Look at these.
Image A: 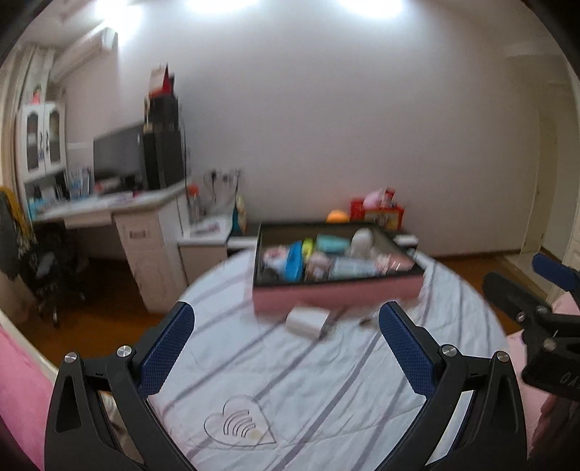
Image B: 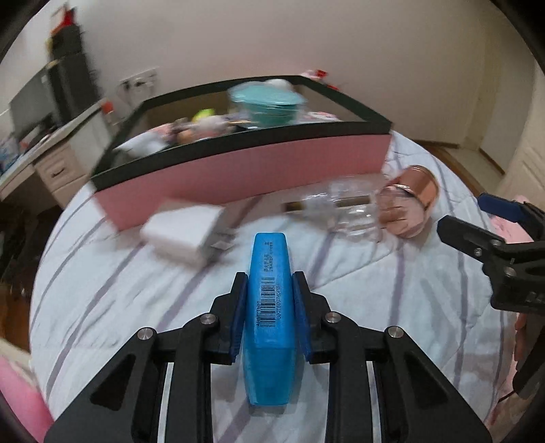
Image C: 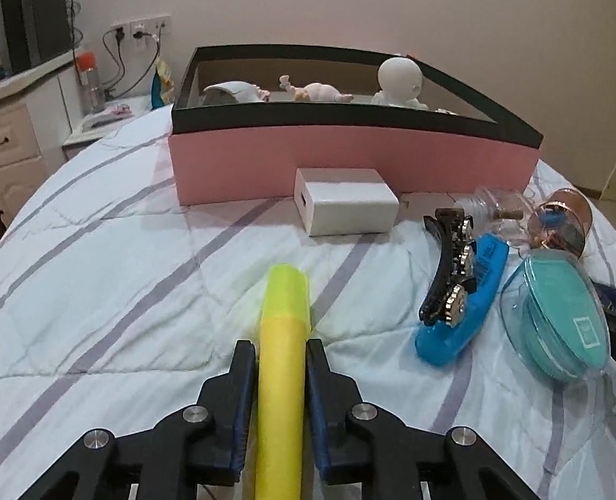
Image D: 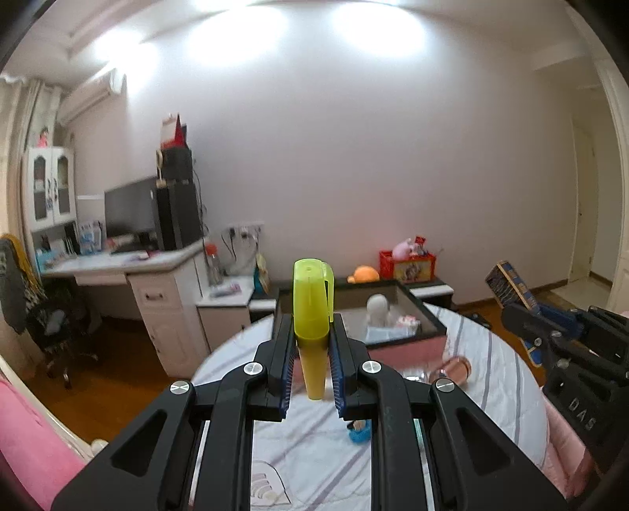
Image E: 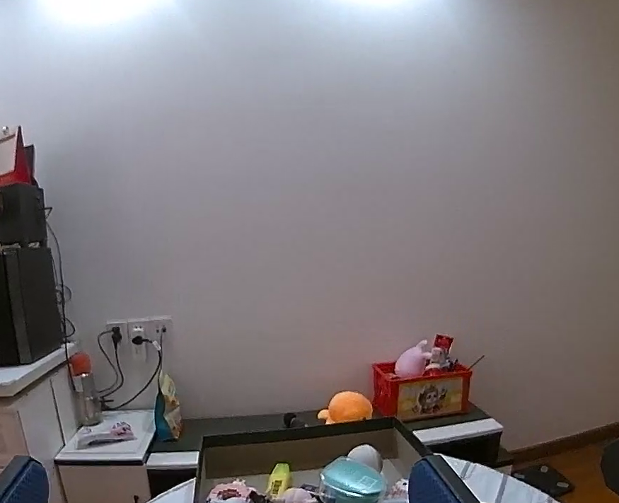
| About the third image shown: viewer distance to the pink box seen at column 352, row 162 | 7.5 inches |
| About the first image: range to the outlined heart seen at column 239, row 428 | 6.0 inches |
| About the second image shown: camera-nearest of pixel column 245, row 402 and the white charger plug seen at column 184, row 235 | pixel column 245, row 402 |
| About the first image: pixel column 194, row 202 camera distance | 53.0 inches |
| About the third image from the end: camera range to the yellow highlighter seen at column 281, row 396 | 3.5 inches |
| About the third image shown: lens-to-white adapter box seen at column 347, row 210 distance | 6.5 inches |
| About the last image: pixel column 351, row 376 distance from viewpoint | 62.2 inches |
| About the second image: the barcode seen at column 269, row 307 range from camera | 3.7 inches |
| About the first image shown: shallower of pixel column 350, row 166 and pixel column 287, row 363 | pixel column 287, row 363 |
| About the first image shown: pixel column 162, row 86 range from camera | 36.4 inches |
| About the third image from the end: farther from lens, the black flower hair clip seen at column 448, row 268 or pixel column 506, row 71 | pixel column 506, row 71 |
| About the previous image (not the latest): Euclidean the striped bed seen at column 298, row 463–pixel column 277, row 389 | 8.4 inches |
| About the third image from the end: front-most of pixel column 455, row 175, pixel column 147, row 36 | pixel column 455, row 175 |
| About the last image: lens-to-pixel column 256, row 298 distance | 60.1 inches |
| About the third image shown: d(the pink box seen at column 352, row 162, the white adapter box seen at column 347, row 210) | 1.6 inches |
